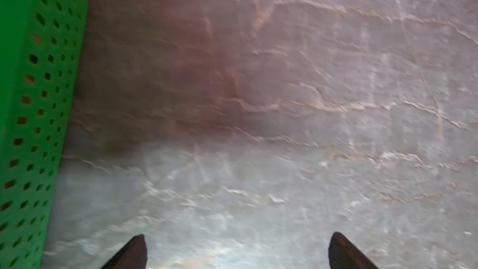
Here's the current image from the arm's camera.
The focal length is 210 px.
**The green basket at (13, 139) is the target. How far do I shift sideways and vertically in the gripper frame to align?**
Left by 3.5 in, up by 1.8 in.

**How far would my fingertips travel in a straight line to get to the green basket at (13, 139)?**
3.9 in.

